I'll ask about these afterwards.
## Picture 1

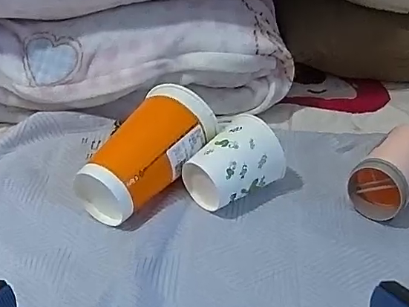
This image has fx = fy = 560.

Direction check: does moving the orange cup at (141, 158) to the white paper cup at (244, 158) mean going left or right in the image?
right
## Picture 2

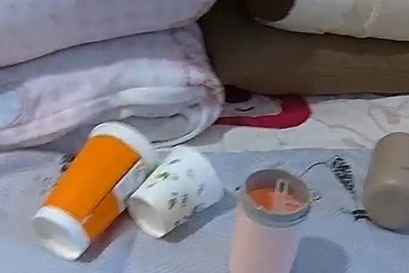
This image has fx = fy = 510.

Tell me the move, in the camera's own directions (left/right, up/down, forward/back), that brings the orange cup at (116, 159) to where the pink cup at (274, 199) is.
right by 14.4 centimetres / down by 4.0 centimetres / back by 9.0 centimetres
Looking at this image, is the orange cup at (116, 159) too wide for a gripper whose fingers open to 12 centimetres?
no
